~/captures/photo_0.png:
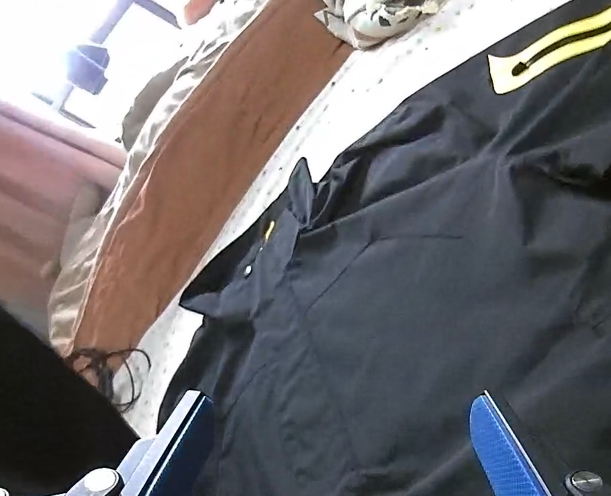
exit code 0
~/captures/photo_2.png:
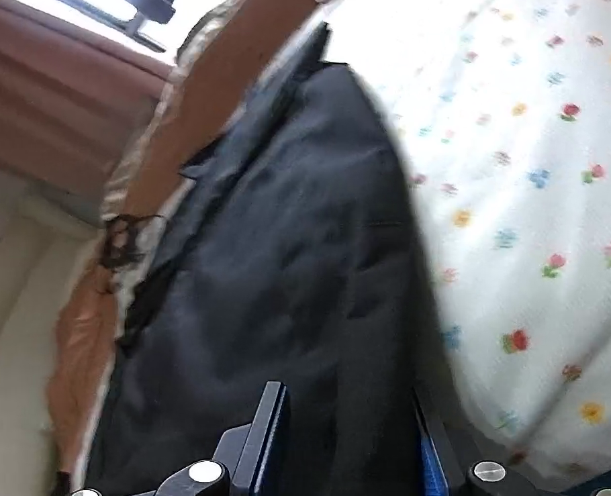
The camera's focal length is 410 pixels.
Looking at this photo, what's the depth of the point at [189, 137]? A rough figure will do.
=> About 37 inches from the camera.
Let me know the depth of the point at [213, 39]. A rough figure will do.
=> The depth is 35 inches.
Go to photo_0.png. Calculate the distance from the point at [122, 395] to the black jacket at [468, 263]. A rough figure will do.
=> It's about 26 inches.
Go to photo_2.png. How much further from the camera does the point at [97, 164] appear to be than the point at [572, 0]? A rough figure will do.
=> Just about 65 inches.
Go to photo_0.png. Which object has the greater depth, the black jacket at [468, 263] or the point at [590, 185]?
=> The black jacket at [468, 263] lies farther out.
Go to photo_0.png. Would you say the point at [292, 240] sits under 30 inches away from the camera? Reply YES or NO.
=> YES
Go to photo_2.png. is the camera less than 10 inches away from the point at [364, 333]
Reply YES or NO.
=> YES
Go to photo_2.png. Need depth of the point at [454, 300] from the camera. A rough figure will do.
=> Its depth is about 4 inches.
